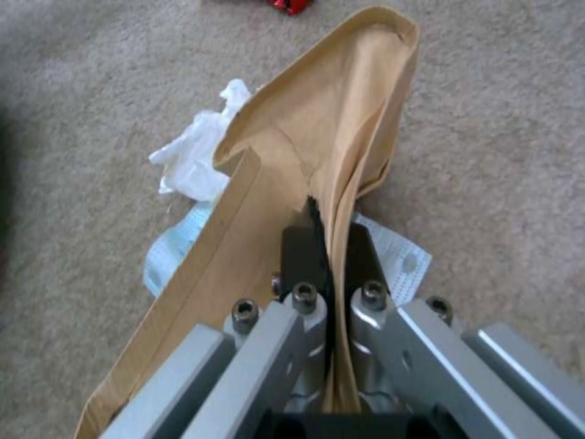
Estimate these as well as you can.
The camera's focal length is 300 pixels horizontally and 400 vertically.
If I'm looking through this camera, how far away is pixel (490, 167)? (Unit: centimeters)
15.7
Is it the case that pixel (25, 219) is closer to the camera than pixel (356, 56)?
No
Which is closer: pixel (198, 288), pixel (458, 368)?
pixel (458, 368)
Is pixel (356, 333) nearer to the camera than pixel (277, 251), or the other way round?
pixel (356, 333)
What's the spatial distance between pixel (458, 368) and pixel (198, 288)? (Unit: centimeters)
10.2
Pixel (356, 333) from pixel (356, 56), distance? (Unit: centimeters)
8.9
